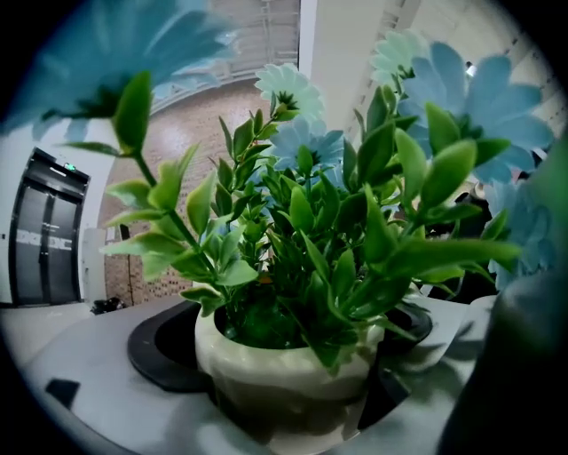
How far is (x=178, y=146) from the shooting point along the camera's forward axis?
1912 mm

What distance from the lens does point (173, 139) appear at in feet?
6.430

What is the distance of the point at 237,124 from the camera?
1961 millimetres

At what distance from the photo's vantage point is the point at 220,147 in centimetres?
186.6

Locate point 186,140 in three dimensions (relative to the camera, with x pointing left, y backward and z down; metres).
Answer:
(1.888, -1.928, -1.598)

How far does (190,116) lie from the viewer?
208.0 cm

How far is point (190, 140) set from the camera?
192.4cm

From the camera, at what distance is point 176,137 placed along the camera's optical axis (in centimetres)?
196.7

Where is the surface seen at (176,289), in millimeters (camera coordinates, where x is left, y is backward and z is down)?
(1557, -1463, 893)

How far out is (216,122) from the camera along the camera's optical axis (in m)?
1.997
